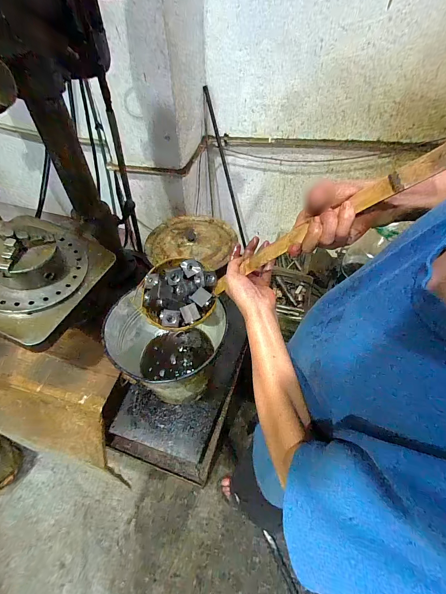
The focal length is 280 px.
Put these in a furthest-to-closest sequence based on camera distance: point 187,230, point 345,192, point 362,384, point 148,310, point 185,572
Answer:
point 185,572 → point 187,230 → point 148,310 → point 345,192 → point 362,384

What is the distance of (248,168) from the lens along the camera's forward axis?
1.297 m

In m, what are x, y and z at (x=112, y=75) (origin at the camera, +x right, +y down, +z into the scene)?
(-0.361, -0.711, 0.880)

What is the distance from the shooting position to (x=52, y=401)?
621 mm

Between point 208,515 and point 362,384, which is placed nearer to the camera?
point 362,384

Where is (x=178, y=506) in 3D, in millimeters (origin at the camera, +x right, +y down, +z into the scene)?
(-182, 835, 1074)

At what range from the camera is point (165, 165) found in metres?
1.125

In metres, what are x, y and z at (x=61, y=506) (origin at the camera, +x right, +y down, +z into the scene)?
(-0.653, 0.842, 1.067)

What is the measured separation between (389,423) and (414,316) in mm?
76

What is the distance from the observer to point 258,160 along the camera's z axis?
49.42 inches

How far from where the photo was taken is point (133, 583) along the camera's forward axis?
3.102 feet

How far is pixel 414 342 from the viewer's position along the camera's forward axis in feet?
0.630

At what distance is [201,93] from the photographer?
1088mm

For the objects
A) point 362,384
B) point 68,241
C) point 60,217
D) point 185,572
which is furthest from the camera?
point 60,217

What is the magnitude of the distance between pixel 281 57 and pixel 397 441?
1.219 m

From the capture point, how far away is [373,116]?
1.033 m

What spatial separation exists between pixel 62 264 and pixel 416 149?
1286mm

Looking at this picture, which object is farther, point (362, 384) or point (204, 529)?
point (204, 529)

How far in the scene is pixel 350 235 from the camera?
0.344 metres

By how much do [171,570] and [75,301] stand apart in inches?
42.45

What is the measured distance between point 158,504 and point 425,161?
132.8cm

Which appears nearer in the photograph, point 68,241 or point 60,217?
point 68,241

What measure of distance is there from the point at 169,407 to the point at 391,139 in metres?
1.213
